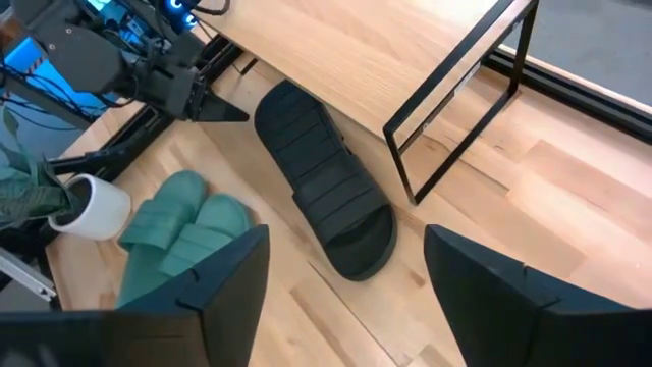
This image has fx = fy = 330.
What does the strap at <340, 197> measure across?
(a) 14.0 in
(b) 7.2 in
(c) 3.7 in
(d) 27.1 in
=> c
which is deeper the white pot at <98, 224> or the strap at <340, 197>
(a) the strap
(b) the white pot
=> b
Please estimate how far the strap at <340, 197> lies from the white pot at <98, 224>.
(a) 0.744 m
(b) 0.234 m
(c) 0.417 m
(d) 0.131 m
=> c
